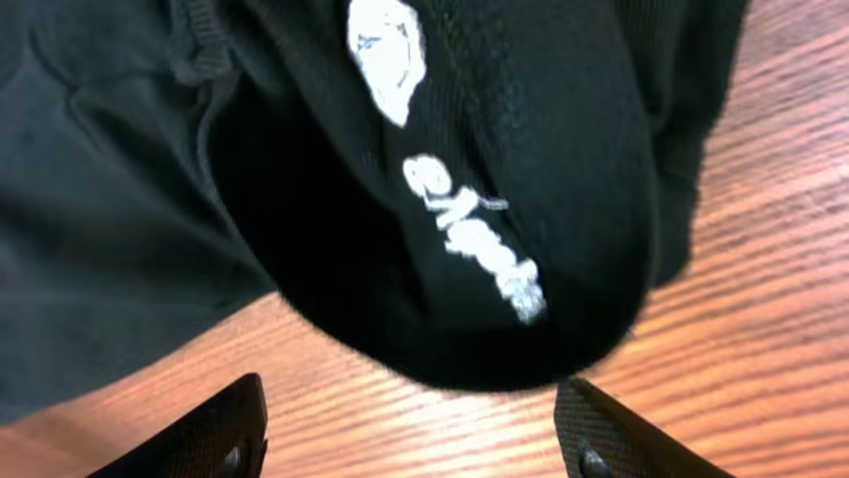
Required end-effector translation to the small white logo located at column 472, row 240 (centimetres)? Right 1 centimeter, up 3 centimeters, forward 2 centimeters.
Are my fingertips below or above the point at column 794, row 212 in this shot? In the shot, the fingertips are below the point at column 794, row 212.
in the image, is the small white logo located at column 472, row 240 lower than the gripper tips No.
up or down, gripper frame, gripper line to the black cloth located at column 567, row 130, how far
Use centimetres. Up 5 centimeters.
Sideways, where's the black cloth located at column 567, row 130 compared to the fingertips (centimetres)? Right 3 centimeters.
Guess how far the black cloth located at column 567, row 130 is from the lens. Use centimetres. 9 centimeters.
